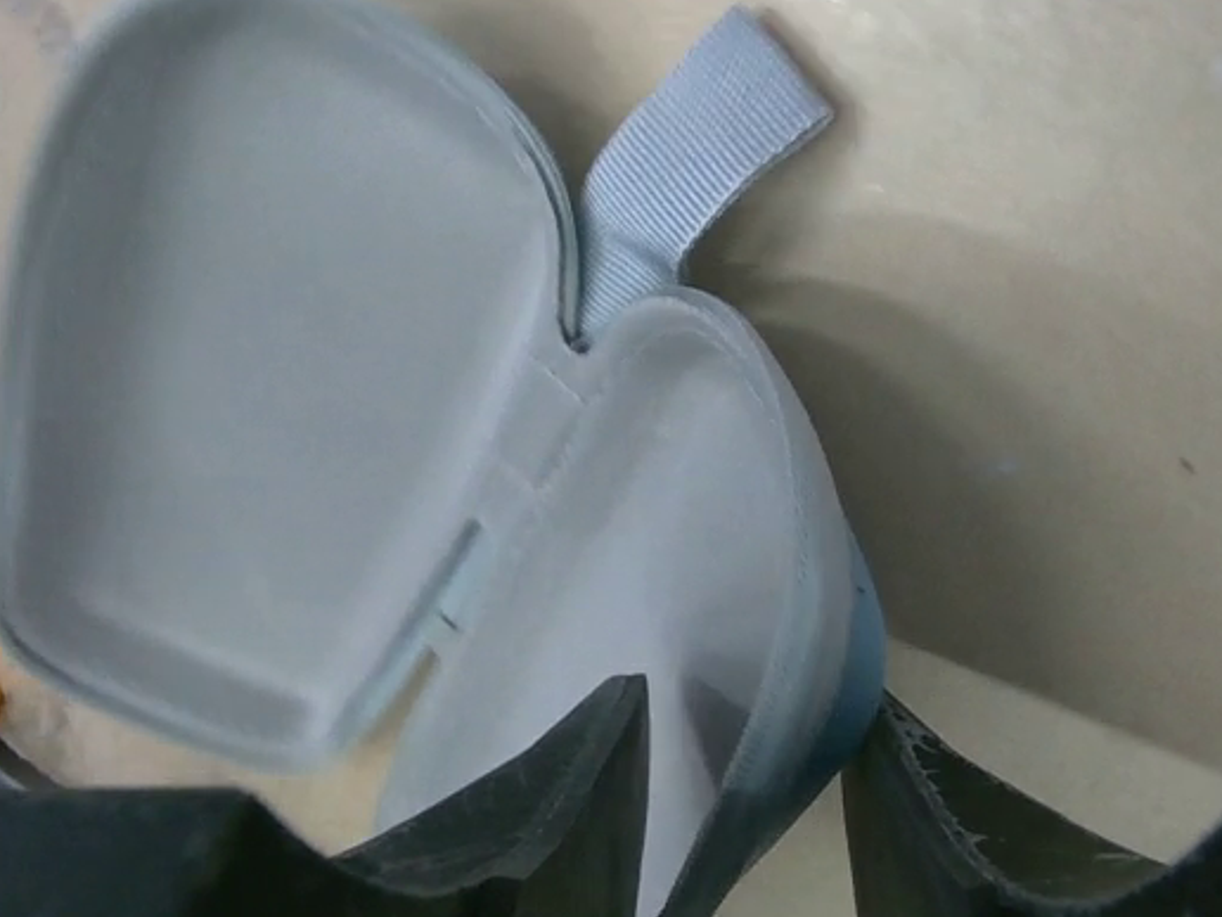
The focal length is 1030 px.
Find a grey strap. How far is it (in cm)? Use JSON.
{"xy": [737, 110], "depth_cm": 14.3}
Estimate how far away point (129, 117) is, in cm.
17.3
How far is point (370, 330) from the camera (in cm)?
18.8
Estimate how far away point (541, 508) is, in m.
0.186
